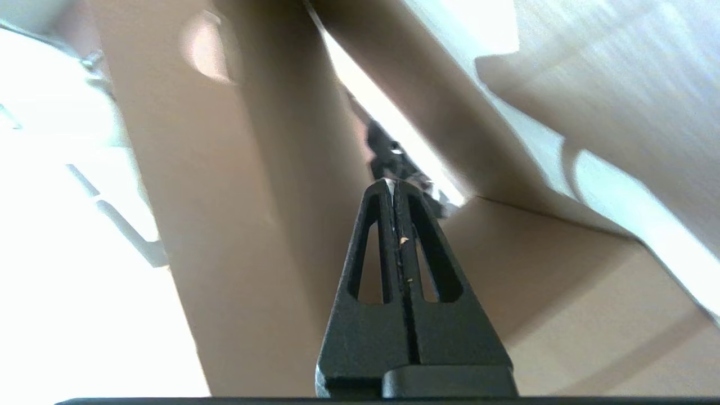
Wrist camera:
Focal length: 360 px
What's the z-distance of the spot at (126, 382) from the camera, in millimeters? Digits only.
1529
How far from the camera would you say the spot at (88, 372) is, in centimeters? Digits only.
153.0
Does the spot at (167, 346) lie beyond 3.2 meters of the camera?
no
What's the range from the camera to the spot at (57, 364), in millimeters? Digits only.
1525
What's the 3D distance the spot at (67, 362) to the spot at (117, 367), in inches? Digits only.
8.1
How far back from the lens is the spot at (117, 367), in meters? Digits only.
1.541
